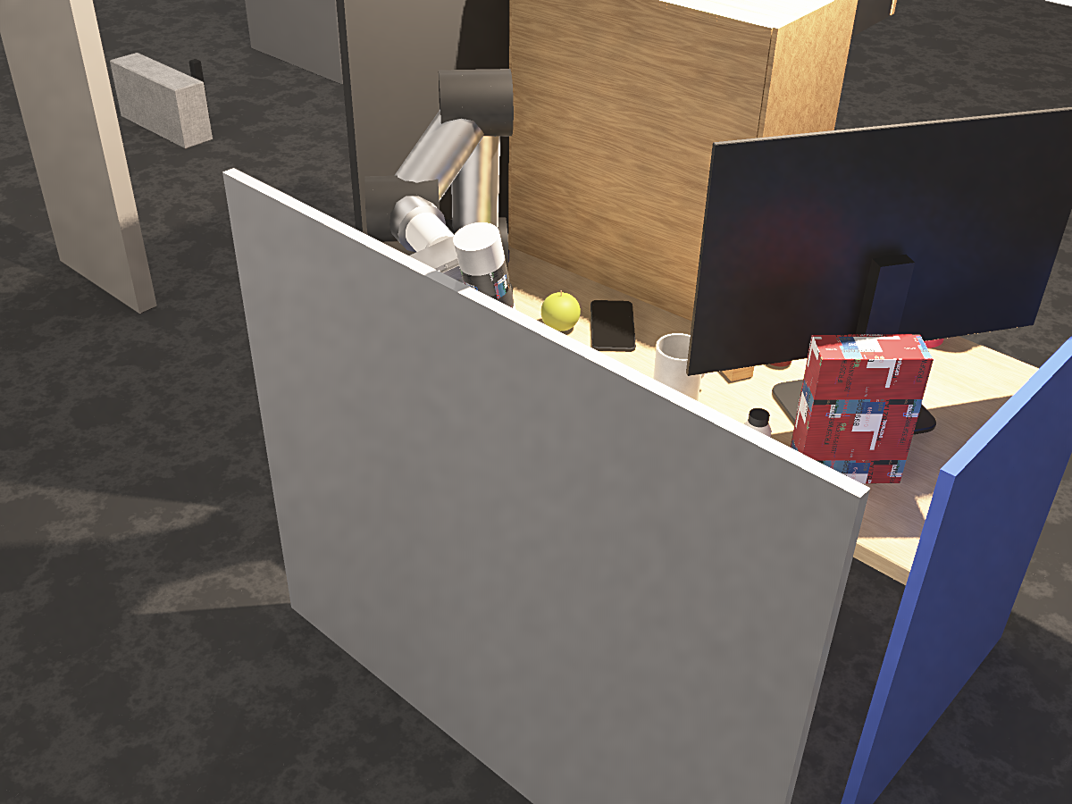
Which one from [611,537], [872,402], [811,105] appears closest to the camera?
[611,537]

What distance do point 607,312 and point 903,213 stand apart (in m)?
0.581

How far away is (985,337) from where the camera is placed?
310.6 centimetres

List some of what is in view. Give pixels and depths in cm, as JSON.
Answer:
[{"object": "monitor", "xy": [877, 237], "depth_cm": 161.8}]

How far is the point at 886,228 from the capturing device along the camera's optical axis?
161.3 cm

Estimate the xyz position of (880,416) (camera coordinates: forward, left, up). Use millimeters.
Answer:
(1592, -482, -21)

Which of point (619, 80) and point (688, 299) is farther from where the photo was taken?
point (688, 299)

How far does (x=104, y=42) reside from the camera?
4.858 metres

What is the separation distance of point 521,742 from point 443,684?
7.16 inches

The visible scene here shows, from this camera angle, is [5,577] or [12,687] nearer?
[12,687]

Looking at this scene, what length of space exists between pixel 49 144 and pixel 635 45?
1904mm

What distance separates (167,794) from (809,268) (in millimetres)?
1355

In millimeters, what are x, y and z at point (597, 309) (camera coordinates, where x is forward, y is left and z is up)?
(2027, -109, 165)

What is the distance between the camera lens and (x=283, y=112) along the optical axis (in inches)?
168.58

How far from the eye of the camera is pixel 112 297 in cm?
319.4

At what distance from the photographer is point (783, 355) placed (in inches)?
66.99

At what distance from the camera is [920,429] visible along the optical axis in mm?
1759

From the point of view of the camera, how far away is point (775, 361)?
5.592ft
